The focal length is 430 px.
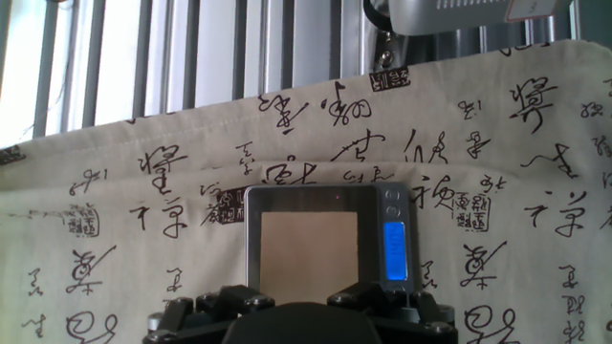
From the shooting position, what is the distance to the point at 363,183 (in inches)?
12.93

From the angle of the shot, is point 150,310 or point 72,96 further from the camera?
point 72,96

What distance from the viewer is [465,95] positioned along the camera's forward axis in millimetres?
347

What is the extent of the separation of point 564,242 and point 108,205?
34.5cm

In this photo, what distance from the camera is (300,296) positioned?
25.8cm

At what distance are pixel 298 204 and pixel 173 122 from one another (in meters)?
0.119

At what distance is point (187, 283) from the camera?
32.8cm

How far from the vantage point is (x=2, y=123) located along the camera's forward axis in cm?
34.4

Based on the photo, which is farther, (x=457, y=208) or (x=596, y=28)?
(x=596, y=28)

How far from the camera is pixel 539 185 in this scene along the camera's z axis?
1.055 ft

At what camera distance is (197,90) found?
34.9 centimetres

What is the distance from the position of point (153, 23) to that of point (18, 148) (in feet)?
0.463

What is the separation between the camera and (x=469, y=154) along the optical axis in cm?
34.3

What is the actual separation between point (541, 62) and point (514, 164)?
0.087 m

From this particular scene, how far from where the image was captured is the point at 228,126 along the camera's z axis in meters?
0.341

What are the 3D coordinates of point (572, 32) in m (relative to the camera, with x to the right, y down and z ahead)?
(0.219, -0.113, 0.360)

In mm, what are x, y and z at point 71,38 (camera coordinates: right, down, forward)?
(-194, -106, 354)

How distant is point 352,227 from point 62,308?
23.0 centimetres

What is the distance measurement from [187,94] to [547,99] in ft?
0.945

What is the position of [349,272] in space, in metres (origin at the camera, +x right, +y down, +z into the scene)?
(0.024, 0.063, 0.261)

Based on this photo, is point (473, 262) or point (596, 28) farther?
point (596, 28)
